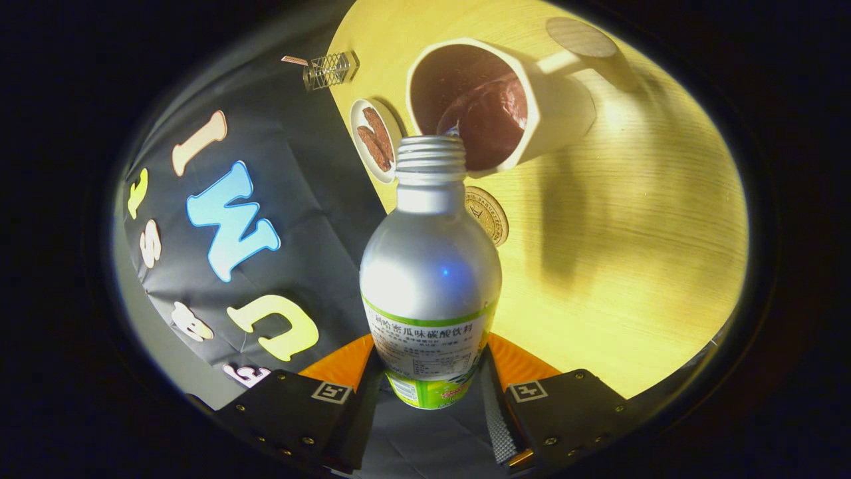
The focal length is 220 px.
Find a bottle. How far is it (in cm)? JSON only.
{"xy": [431, 279], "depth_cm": 7.4}
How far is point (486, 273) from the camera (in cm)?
8.2
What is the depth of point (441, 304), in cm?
7.5
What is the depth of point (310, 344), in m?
0.63
